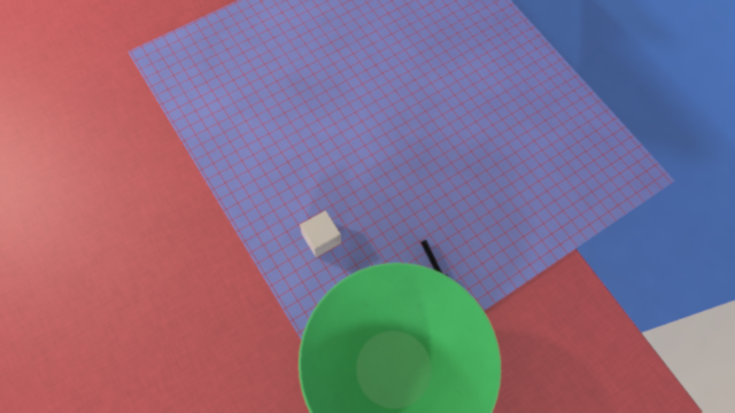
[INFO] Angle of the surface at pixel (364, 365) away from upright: 90 degrees
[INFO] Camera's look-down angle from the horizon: 68 degrees
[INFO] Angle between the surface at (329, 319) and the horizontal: 56 degrees
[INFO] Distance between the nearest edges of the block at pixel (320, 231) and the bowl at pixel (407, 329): 5.0 cm
